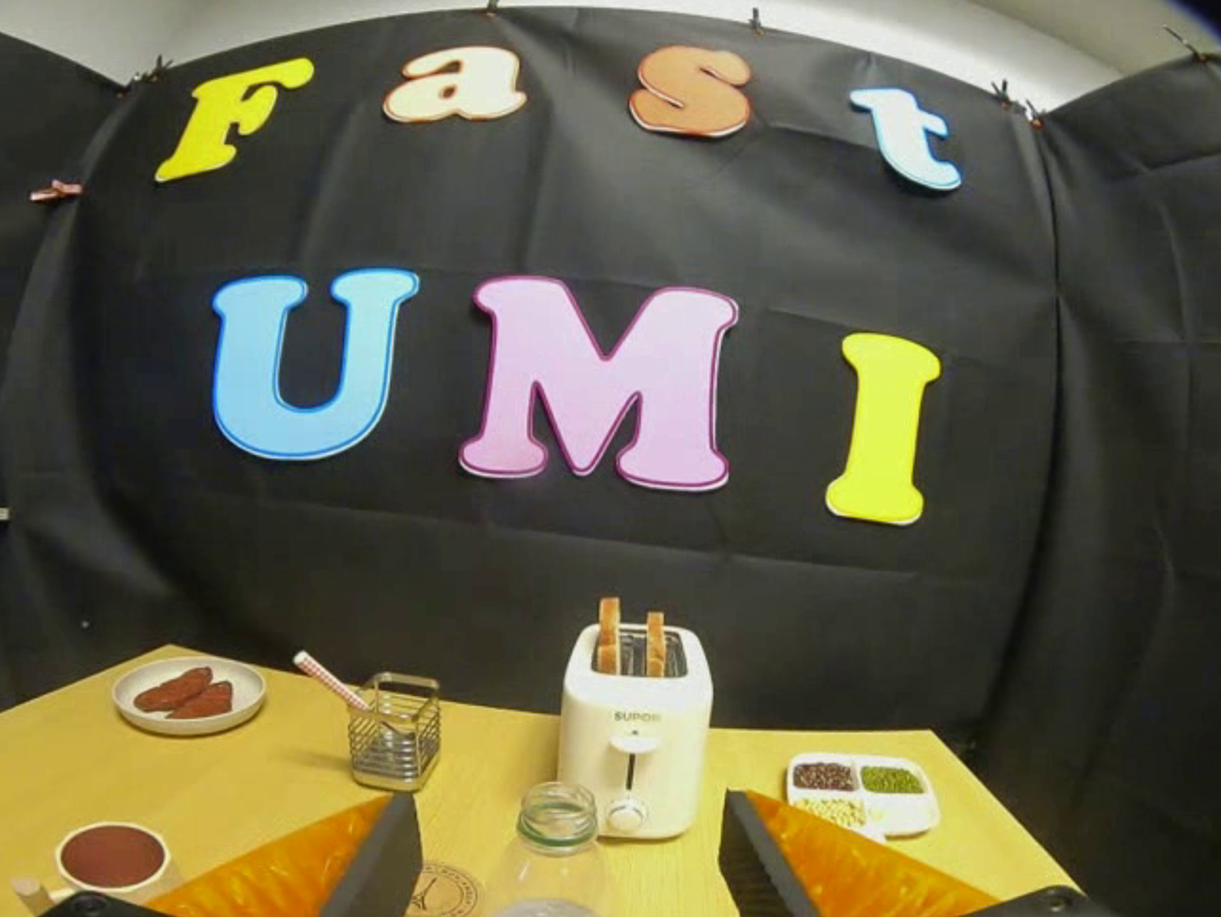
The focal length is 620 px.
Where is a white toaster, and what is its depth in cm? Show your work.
Location: (634, 718)
Endpoints: (559, 725), (705, 738)
Size in pixels = √((705 − 559)² + (738 − 725)²) = 147 px
True size ≈ 11.4 cm
Distance = focal length × true size ÷ size in pixels = 620 × 11.4 ÷ 147 = 48.1 cm
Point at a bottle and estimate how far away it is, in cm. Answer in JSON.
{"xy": [550, 893], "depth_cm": 20.9}
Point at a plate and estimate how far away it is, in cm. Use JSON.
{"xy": [160, 670], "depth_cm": 68.1}
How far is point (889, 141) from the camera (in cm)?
70.3
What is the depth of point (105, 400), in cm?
79.7
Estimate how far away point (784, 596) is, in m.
0.79
